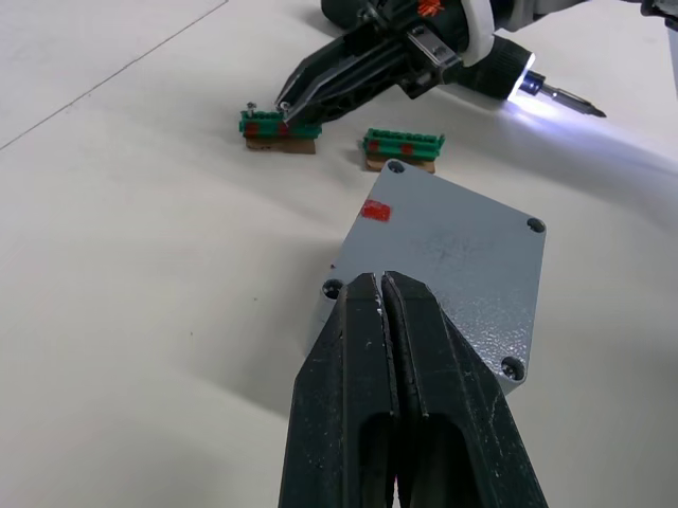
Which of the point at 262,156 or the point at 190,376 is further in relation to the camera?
the point at 262,156

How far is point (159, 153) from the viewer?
0.241 metres

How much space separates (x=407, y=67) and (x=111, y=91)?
0.189 metres

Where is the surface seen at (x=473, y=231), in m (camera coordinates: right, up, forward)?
(0.053, 0.009, 0.164)

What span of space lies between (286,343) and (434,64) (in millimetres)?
148

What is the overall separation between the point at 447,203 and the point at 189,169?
0.148 meters

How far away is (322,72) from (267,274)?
0.116m

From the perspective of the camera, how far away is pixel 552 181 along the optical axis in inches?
11.28

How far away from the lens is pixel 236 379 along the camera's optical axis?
17.3 centimetres

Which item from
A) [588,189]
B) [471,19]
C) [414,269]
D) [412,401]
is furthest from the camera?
[588,189]

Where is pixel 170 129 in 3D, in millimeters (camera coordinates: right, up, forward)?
(-103, 75, 254)

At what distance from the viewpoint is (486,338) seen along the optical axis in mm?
135

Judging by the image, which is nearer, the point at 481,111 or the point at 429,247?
the point at 429,247

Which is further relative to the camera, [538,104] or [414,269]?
[538,104]

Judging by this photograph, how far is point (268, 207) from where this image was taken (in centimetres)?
23.0

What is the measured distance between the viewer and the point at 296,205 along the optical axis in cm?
23.4

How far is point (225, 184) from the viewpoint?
235mm

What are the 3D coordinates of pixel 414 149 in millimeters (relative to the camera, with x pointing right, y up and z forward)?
(45, 62, 250)

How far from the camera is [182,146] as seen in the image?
0.811ft

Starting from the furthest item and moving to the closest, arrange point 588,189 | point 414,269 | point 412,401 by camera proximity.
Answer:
point 588,189
point 414,269
point 412,401

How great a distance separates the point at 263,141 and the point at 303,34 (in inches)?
5.71

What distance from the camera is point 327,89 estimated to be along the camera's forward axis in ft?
0.712
